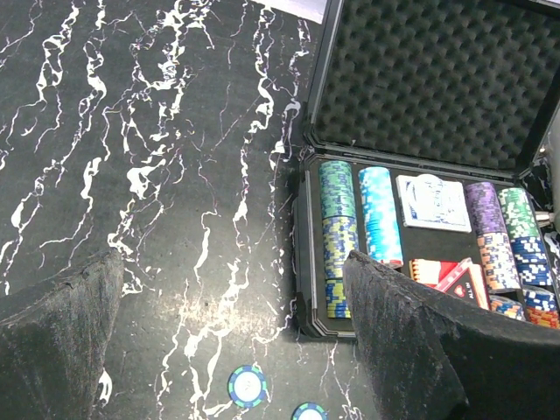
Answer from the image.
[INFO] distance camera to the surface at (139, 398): 34.4 centimeters
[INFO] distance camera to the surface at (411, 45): 46.8 centimeters
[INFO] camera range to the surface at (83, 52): 45.5 centimeters
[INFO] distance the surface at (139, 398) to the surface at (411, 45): 48.9 centimeters
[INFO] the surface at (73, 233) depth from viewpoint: 37.6 centimeters
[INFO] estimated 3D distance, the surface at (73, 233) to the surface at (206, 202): 14.8 centimeters
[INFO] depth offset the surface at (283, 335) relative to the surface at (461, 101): -10.1 centimeters
